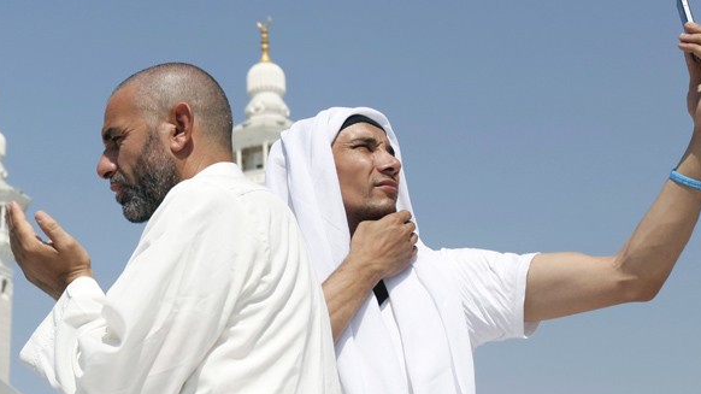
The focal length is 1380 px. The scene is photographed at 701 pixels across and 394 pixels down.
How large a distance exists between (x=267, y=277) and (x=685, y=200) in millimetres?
1331

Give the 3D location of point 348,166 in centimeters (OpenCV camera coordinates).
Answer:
(0, -6, 294)

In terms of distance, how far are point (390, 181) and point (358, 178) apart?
7 cm

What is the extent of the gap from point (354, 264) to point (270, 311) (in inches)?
35.6

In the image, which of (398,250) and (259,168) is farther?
(259,168)

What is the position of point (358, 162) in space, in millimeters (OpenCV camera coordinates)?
(17, -75, 2944)

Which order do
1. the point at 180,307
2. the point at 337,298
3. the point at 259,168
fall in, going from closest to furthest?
the point at 180,307, the point at 337,298, the point at 259,168

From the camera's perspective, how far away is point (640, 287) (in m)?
2.95

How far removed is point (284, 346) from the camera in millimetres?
1856

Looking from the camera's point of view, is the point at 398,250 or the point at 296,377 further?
the point at 398,250

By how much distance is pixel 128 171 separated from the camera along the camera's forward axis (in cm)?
209

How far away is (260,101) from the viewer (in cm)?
3825

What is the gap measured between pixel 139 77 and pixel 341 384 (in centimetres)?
81

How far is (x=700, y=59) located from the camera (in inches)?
115

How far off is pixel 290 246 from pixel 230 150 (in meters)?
0.25

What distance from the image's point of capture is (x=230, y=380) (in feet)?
5.97

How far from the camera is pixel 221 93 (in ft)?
7.07

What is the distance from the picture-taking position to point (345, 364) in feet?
8.76

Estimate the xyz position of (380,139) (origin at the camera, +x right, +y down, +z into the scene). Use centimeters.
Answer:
(6, -13, 301)

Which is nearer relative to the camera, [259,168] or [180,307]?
[180,307]

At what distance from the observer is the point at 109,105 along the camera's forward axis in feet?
7.04

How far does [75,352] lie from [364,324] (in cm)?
92

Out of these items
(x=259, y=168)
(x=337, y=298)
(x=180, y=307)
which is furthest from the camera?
(x=259, y=168)
